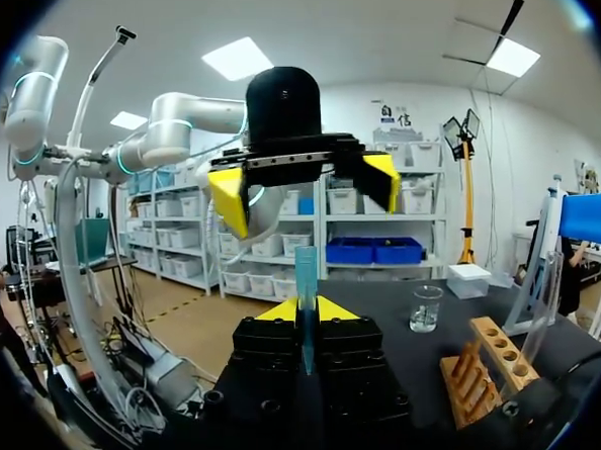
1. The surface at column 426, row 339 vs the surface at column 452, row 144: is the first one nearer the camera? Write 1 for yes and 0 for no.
1
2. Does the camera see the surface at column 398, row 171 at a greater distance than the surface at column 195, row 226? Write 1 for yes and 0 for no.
0
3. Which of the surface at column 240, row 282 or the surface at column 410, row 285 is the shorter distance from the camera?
The nearer one is the surface at column 410, row 285.
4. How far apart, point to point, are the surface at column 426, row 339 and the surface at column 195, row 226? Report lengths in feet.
It's about 10.4 ft.
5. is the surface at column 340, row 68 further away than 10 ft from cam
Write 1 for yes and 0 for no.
0
